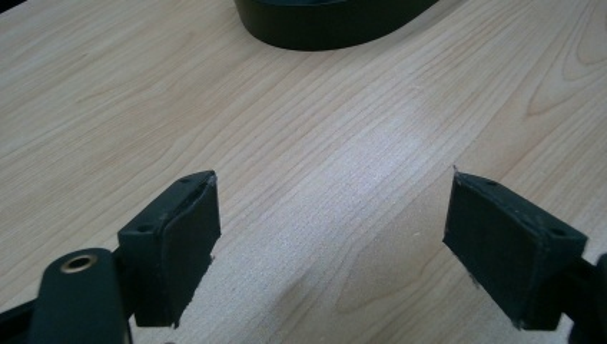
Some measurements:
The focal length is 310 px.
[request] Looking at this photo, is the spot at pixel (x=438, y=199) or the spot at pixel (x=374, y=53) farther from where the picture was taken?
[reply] spot at pixel (x=374, y=53)
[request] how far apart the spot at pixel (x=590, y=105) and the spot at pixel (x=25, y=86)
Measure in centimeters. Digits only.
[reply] 37.3
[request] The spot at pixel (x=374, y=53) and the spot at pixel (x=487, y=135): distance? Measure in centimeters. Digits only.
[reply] 8.4
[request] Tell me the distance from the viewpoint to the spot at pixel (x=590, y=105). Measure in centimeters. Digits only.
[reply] 14.6
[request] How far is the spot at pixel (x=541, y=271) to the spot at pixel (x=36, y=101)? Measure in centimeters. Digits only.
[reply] 31.0
